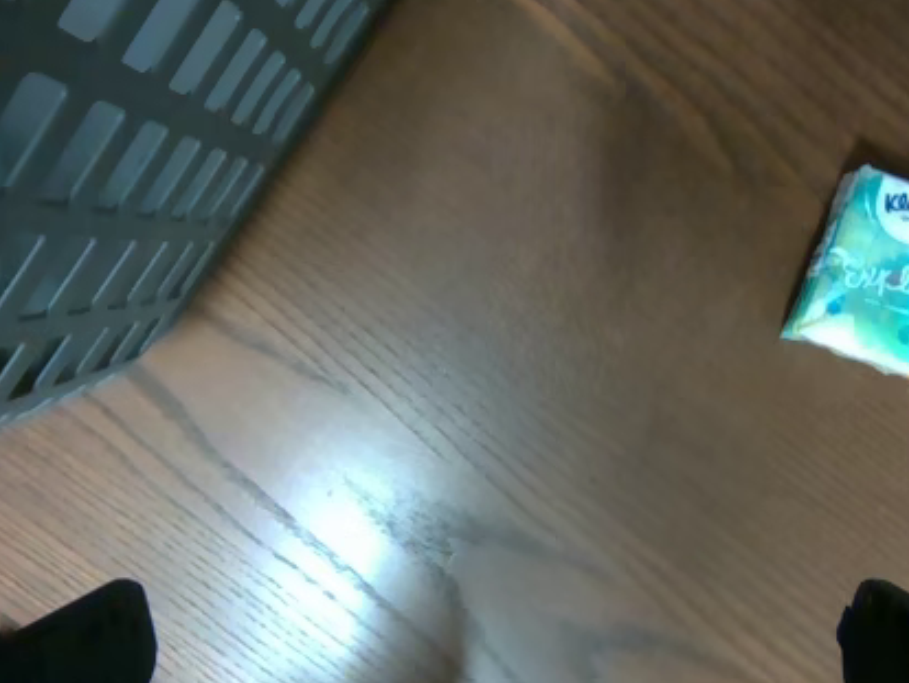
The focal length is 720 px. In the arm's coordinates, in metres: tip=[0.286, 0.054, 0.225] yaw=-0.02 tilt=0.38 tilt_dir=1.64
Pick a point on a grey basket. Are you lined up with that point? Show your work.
Grey basket: at (42, 121)
Where the gripper would land: (505, 408)
Offset right in the picture ≈ -0.099 m
Offset up in the picture ≈ 0.082 m
Picture right, in the arm's axes = (cos(yaw), sin(yaw)) = (cos(-0.02), sin(-0.02)) = (1.000, -0.020)
Picture up, in the arm's axes = (-sin(yaw), cos(yaw)) = (0.020, 1.000)
Move = offset right * picture right + offset up * picture up = -0.099 * (1.000, -0.020) + 0.082 * (0.020, 1.000) = (-0.097, 0.084) m
Goal = tip + move = (0.286, 0.054) + (-0.097, 0.084) = (0.189, 0.138) m
Length of the move = sqrt((-0.097)^2 + 0.084^2) = 0.128 m
Lined up (within 0.02 m)? 0.128 >= 0.02, so no
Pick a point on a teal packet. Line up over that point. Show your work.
Teal packet: at (903, 229)
Where the gripper would land: (505, 408)
Offset right in the picture ≈ 0.157 m
Offset up in the picture ≈ 0.077 m
Picture right, in the arm's axes = (cos(yaw), sin(yaw)) = (cos(-0.02), sin(-0.02)) = (1.000, -0.020)
Picture up, in the arm's axes = (-sin(yaw), cos(yaw)) = (0.020, 1.000)
Move = offset right * picture right + offset up * picture up = 0.157 * (1.000, -0.020) + 0.077 * (0.020, 1.000) = (0.159, 0.074) m
Goal = tip + move = (0.286, 0.054) + (0.159, 0.074) = (0.445, 0.128) m
Length of the move = sqrt(0.159^2 + 0.074^2) = 0.175 m
Lined up already (within 0.02 m)? 0.175 >= 0.02, so no
